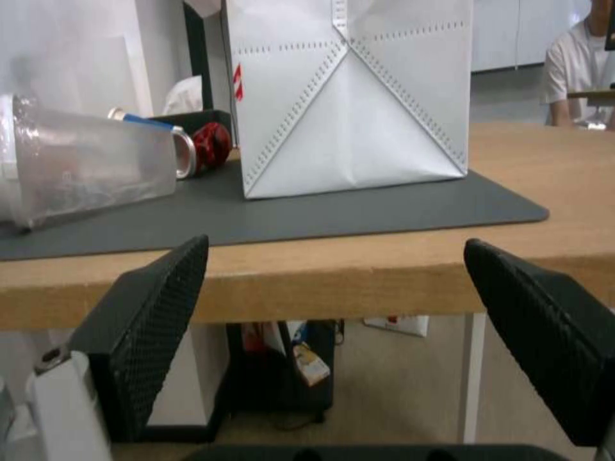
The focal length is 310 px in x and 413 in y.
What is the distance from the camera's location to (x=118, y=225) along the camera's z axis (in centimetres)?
25.5

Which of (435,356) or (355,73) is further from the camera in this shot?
(435,356)

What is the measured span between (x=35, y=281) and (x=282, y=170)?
0.579 ft

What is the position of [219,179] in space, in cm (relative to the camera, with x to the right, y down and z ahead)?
(-11.8, -5.0, 40.6)

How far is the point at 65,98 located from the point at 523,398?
1.61 meters

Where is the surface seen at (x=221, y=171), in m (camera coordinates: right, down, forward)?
(-0.131, -0.065, 0.462)

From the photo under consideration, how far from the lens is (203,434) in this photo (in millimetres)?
1065

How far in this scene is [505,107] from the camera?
8.769 ft

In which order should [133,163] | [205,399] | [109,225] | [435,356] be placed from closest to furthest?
[109,225] → [133,163] → [205,399] → [435,356]

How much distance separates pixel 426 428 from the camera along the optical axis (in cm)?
104.0

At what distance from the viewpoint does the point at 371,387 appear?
1.21 m

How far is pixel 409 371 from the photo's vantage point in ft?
4.13

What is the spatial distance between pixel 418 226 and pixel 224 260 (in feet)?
0.38

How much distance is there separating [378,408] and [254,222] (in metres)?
1.06

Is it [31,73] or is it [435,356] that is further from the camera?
[435,356]

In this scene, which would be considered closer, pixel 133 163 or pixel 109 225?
pixel 109 225

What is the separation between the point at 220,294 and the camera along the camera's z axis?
0.16 meters

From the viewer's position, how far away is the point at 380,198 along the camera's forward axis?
247mm

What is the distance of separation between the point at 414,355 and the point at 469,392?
0.54 meters

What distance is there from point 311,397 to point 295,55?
3.220 ft

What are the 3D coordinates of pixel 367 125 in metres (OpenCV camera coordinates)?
(0.050, -0.068, 0.270)

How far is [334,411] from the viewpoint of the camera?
112.8cm

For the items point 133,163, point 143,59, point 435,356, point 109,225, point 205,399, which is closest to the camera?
point 109,225
